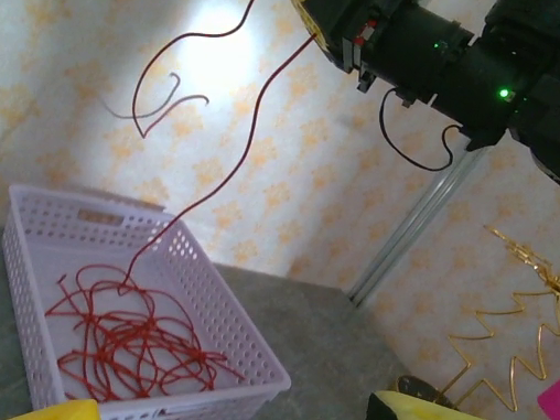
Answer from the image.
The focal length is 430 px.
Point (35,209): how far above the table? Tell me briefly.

Relative to the table, the height of point (35,209) is 0.058 metres.

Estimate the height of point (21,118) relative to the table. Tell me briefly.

Relative to the table, the height of point (21,118) is 0.145 metres.

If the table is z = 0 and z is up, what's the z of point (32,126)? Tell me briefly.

Point (32,126) is 0.139 metres above the table.

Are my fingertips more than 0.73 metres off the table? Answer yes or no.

No

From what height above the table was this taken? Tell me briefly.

The camera is 0.362 metres above the table.

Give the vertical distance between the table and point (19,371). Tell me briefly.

Relative to the table, the height of point (19,371) is 0.000 metres.

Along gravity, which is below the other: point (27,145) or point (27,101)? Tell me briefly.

The one that's lower is point (27,145).

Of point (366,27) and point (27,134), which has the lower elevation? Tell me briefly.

The one that's lower is point (27,134).

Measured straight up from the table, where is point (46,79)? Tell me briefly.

Measured up from the table, point (46,79) is at 0.202 metres.

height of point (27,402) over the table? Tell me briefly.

Point (27,402) is 0.000 metres above the table.

